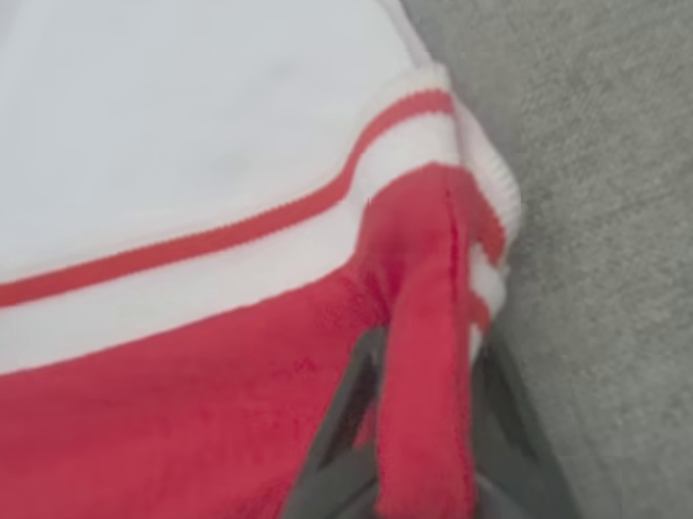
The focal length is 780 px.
* **the white sleeve @ (x=40, y=41) distance from point (x=333, y=0) (cm):** 6.0
* **nearer item, the white sleeve @ (x=40, y=41) vs point (x=299, y=231):** point (x=299, y=231)
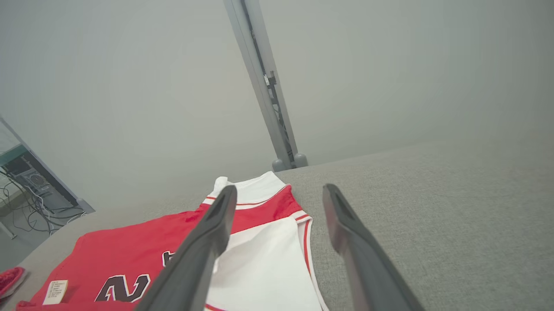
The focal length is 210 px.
* **point (x=365, y=110) distance from point (x=241, y=286) (cm):** 52.8
* **nearer item, the grey post @ (x=264, y=86) vs point (x=189, y=224):** point (x=189, y=224)
